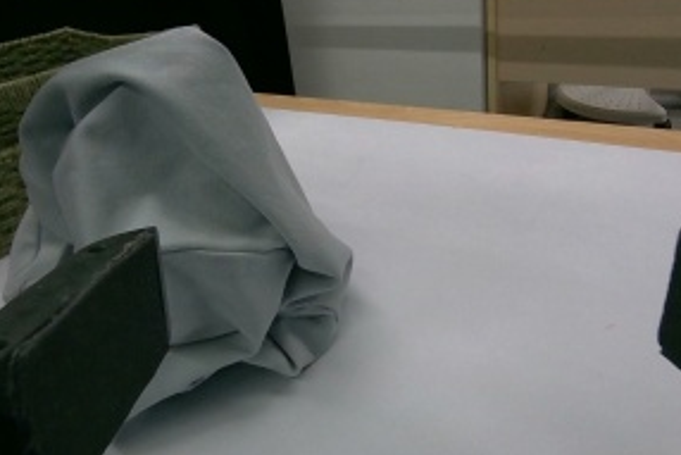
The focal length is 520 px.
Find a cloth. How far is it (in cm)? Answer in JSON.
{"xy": [151, 146], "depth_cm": 21.1}
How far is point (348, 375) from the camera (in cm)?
25.3
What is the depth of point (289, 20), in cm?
183.2
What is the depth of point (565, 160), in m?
0.42
